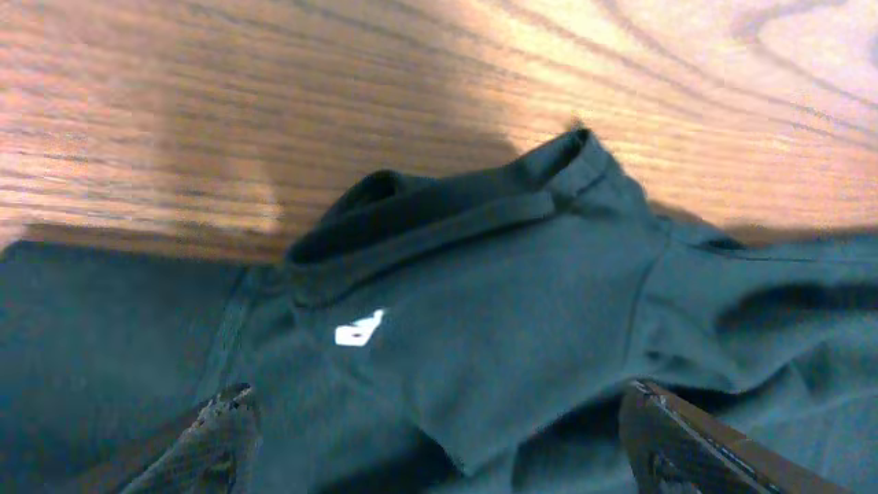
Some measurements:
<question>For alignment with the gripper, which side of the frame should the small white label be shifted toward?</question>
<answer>right</answer>
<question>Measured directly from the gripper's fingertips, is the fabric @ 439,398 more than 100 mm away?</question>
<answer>no</answer>
